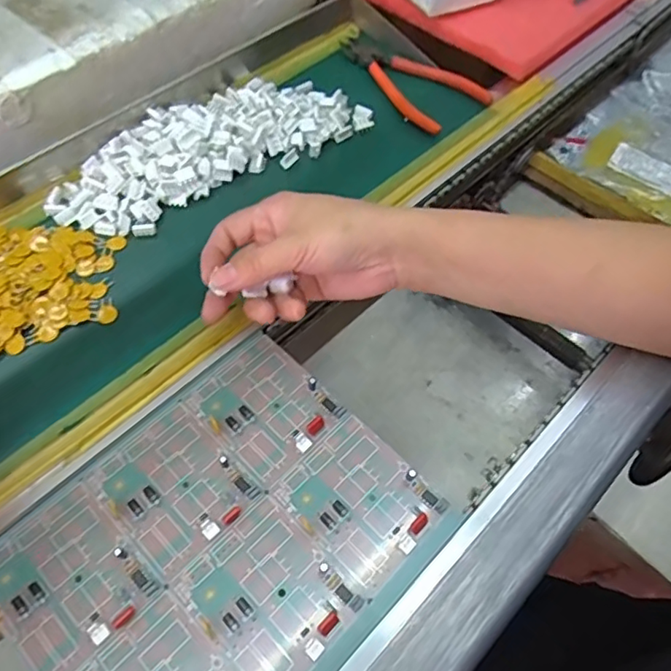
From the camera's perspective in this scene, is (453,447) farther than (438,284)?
Yes

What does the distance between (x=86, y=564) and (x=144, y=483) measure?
51 millimetres

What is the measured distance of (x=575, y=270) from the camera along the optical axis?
33.9 cm

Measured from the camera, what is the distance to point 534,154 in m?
0.601

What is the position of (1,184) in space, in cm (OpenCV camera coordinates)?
(-26.0, -11.7, 44.3)

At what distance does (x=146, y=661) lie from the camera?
0.292 meters

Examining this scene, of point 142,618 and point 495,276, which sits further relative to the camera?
point 495,276

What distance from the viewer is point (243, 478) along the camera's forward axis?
342 mm

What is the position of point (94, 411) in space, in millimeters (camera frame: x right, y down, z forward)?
(-148, 47, 349)

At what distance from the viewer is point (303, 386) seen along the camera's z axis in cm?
37.6

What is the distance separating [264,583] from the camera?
31.4cm

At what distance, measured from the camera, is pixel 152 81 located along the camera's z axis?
496 mm

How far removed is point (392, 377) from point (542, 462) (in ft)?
0.573

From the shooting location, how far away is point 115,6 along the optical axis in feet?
1.553

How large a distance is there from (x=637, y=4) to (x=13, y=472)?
27.08 inches

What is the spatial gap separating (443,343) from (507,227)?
18.7cm

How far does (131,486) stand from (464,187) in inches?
13.80

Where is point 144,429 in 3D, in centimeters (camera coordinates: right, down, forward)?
(-12.0, 5.9, 35.8)

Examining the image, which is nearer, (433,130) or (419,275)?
(419,275)

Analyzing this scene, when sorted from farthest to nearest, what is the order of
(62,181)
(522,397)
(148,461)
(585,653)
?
1. (522,397)
2. (62,181)
3. (148,461)
4. (585,653)

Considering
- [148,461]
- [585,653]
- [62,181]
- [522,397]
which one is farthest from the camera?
[522,397]

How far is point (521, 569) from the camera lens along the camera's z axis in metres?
0.311

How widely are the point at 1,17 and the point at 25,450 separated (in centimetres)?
35.6
